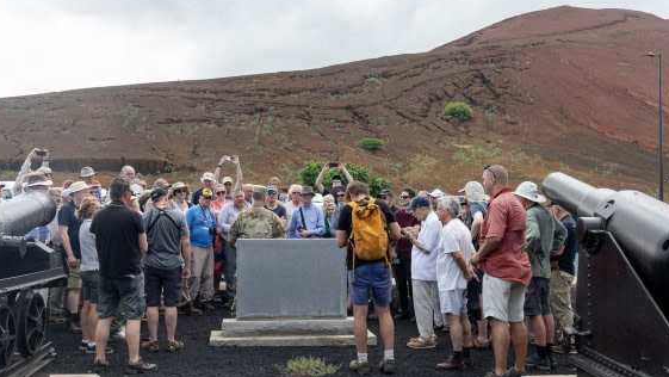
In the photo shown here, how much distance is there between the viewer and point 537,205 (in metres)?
6.68

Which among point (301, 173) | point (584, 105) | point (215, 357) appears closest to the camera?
point (215, 357)

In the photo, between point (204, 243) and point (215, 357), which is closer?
point (215, 357)

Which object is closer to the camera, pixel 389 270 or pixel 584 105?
pixel 389 270

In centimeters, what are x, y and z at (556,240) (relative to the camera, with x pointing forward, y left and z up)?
(732, -244, -58)

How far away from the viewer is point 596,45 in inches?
3118

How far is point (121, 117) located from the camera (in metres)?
59.6

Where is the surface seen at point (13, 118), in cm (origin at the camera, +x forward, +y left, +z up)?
(5896, 2898, 629)

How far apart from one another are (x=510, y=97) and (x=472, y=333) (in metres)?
59.5

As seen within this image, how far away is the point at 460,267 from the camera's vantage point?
7.08 m

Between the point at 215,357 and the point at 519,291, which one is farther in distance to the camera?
the point at 215,357

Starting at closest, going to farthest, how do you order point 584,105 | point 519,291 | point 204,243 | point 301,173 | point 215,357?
point 519,291 < point 215,357 < point 204,243 < point 301,173 < point 584,105

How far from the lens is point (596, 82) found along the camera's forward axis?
68.7 metres

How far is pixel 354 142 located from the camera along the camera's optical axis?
53.6m

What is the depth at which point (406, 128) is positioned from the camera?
5804 cm

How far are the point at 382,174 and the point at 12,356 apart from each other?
39971 millimetres

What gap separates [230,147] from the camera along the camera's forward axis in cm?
5183

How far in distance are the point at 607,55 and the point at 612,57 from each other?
0.67 meters

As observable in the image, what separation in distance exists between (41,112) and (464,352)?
203ft

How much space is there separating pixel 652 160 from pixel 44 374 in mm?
54044

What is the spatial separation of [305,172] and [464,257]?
26.5 metres

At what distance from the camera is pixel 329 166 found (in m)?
12.8

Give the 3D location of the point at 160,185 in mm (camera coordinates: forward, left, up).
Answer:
(8124, 2163, 35)
